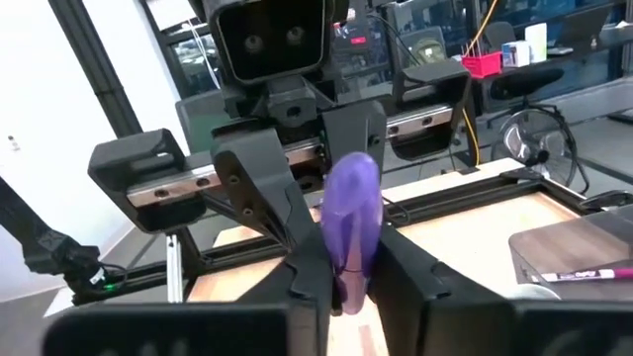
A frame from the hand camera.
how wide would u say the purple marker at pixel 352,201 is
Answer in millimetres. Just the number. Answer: 15
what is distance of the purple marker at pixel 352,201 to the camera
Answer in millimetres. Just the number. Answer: 77
